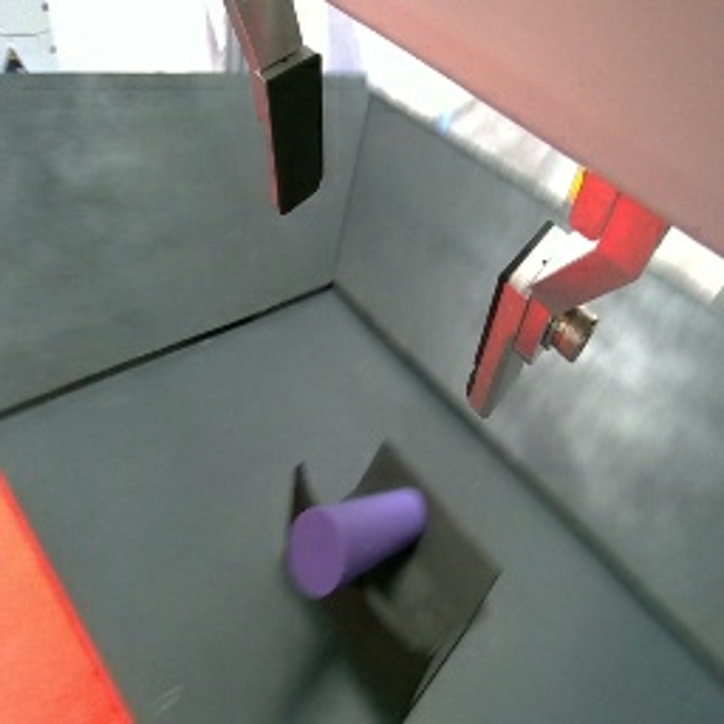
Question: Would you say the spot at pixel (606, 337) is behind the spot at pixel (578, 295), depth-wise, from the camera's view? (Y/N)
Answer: Y

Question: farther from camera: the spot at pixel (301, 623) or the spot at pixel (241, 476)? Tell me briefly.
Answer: It would be the spot at pixel (241, 476).

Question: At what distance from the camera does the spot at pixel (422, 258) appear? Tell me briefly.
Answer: It's roughly 53.1 cm from the lens.

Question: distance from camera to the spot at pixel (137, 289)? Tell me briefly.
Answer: It's about 42.5 cm away.

